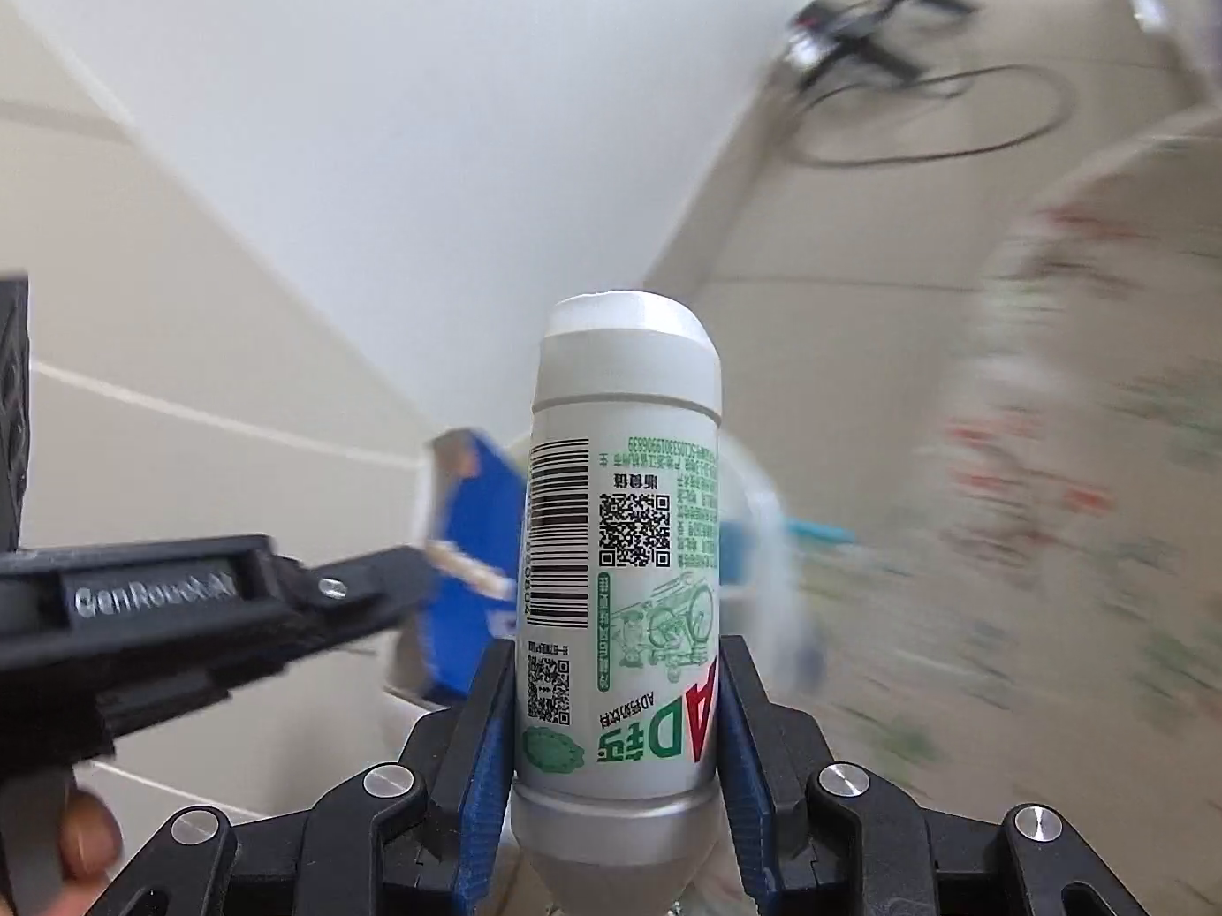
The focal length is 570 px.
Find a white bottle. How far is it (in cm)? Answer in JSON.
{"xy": [617, 807], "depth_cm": 8.5}
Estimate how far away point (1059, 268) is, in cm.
20.5
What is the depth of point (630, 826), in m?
0.083
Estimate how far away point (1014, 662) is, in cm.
15.1
